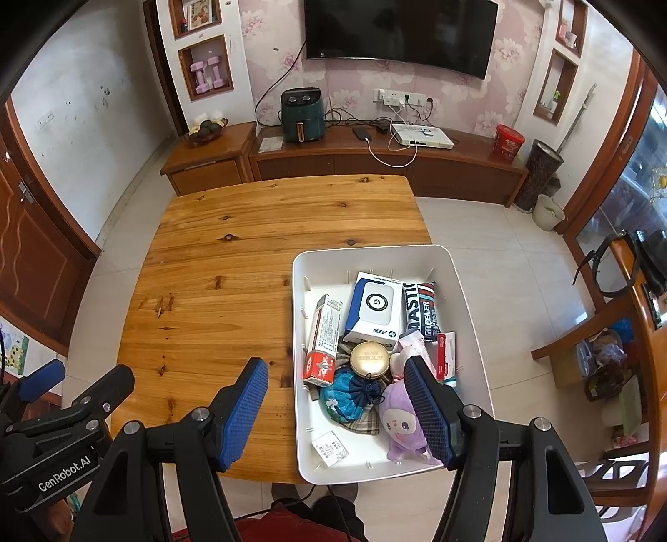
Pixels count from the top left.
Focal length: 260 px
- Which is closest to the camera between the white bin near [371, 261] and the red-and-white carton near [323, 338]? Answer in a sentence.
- In the comparison between the white bin near [371, 261] and the red-and-white carton near [323, 338], the closer to the camera is the red-and-white carton.
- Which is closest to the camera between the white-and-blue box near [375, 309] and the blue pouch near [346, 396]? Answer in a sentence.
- In the comparison between the white-and-blue box near [375, 309] and the blue pouch near [346, 396], the closer to the camera is the blue pouch.
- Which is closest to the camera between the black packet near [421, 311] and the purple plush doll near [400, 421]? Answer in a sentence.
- In the comparison between the black packet near [421, 311] and the purple plush doll near [400, 421], the closer to the camera is the purple plush doll.
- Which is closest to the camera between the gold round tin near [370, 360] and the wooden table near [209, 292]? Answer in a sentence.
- In the comparison between the gold round tin near [370, 360] and the wooden table near [209, 292], the closer to the camera is the gold round tin.
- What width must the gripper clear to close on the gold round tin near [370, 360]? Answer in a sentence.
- Width-wise, the gold round tin near [370, 360] comes in at 2.1 inches.
